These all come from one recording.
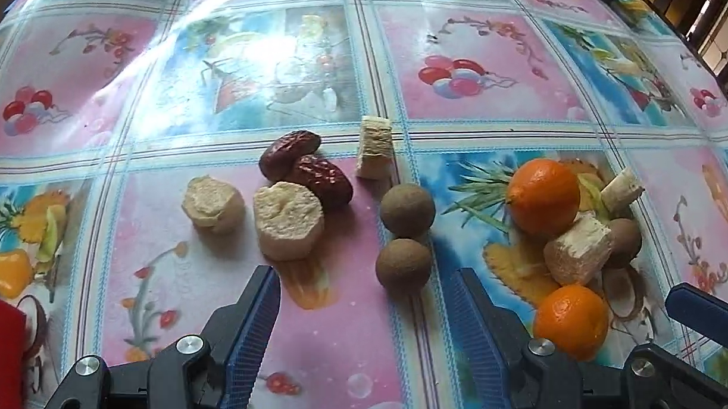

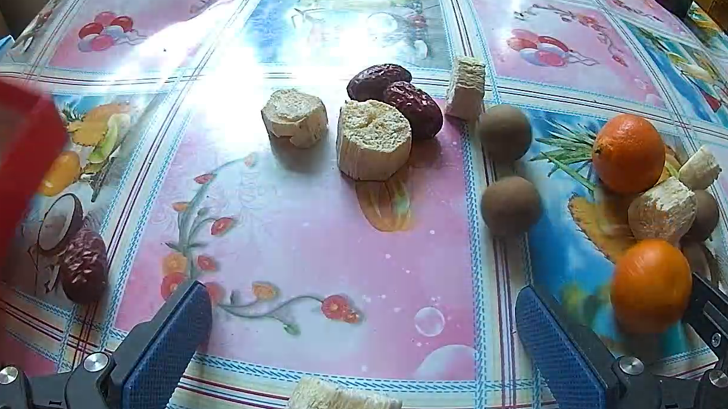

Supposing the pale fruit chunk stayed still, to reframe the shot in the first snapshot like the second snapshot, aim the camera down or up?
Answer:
down
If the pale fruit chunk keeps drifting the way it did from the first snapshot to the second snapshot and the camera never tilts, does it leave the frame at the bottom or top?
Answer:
top
